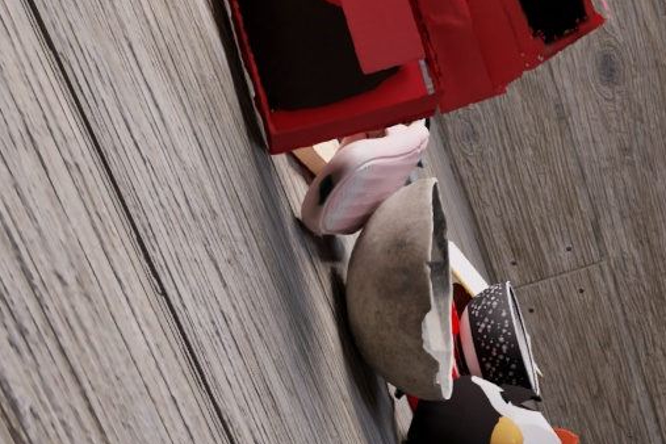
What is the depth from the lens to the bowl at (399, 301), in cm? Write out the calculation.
Opposite edges: (422, 178), (426, 400)
Actual size across the line of sight ≈ 17.9 cm
Apparent size = √((426 - 422)² + (400 - 178)²) = 222 px
Focal length ≈ 1210 px
Distance = focal length · actual size / apparent size = 1210 · 17.9 / 222 = 97.6 cm
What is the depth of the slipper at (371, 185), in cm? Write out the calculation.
Opposite edges: (308, 229), (423, 120)
Actual size across the line of sight ≈ 12.9 cm
Apparent size = √((423 - 308)² + (229 - 120)²) = 158 px
Distance = focal length · actual size / apparent size = 1210 · 12.9 / 158 = 98.8 cm
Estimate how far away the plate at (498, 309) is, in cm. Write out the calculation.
Opposite edges: (450, 242), (539, 393)
Actual size across the line of sight ≈ 20.4 cm
Apparent size = √((539 - 450)² + (393 - 242)²) = 175 px
Distance = focal length · actual size / apparent size = 1210 · 20.4 / 175 = 141.1 cm
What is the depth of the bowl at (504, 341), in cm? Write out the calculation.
Opposite edges: (504, 281), (537, 399)
Actual size across the line of sight ≈ 12.4 cm
Apparent size = √((537 - 504)² + (399 - 281)²) = 123 px
Distance = focal length · actual size / apparent size = 1210 · 12.4 / 123 = 122.0 cm
